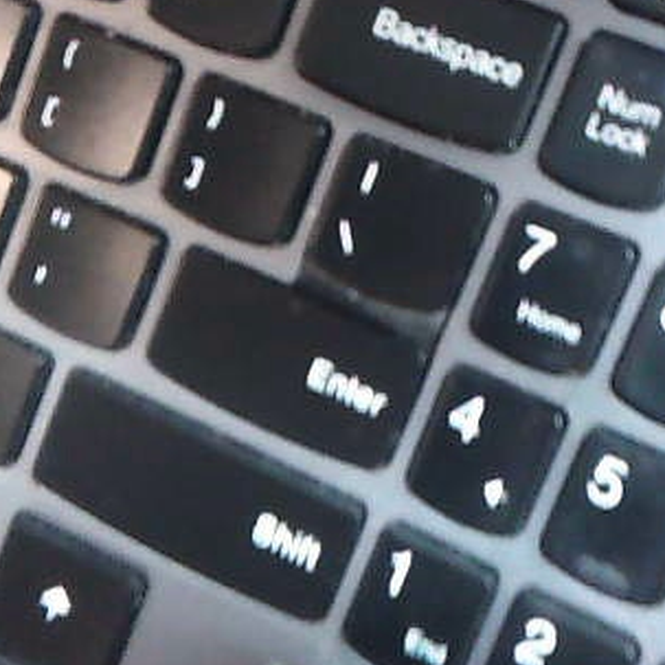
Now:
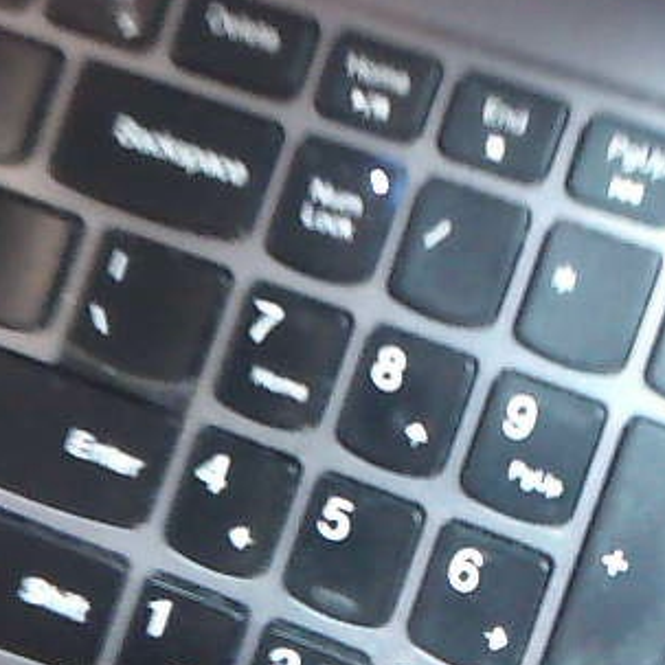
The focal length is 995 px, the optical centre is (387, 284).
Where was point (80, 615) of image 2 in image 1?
[311, 561]
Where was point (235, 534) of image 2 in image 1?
[489, 488]
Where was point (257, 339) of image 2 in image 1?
[523, 268]
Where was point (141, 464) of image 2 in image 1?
[384, 401]
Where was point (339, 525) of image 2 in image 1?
[610, 489]
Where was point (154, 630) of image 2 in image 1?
[393, 586]
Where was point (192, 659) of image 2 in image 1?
[433, 621]
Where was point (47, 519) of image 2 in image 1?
[280, 453]
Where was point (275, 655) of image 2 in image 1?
[530, 627]
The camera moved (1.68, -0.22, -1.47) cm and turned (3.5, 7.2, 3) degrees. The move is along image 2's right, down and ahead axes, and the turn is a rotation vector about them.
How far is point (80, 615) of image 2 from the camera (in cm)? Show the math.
Same point in image 1: (311, 561)
Lens distortion: small
Corrected for the turn = (311, 561) rotated by (-3.5, -7.2, -3) degrees = (198, 640)
Disparity in x = 198 - 80 = 118 px
Pixels from centre = 198 - 387 = -189 px
Depth = (focal length · move right - pixels from centre · move ahead) / disparity = (995 · 1.68 - (-189) · (-1.47)) / 118 = (1671.6 - 277.83) / 118 = 1393.77 / 118 = 11.8 cm
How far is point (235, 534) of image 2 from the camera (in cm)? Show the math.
Same point in image 1: (489, 488)
Lens distortion: small
Corrected for the turn = (489, 488) rotated by (-3.5, -7.2, -3) degrees = (376, 548)
Disparity in x = 376 - 235 = 141 px
Pixels from centre = 376 - 387 = -11 px
Depth = (focal length · move right - pixels from centre · move ahead) / disparity = (995 · 1.68 - (-11) · (-1.47)) / 141 = (1671.6 - 16.17) / 141 = 1655.43 / 141 = 11.7 cm
